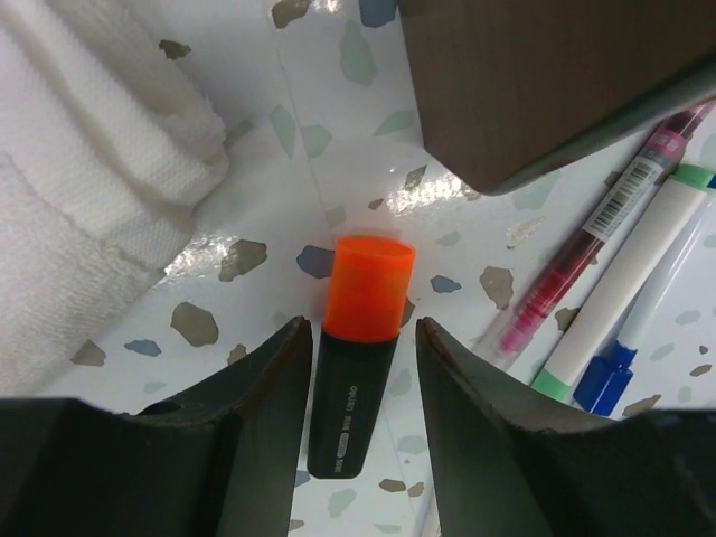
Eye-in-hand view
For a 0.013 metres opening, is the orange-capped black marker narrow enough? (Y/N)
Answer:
N.
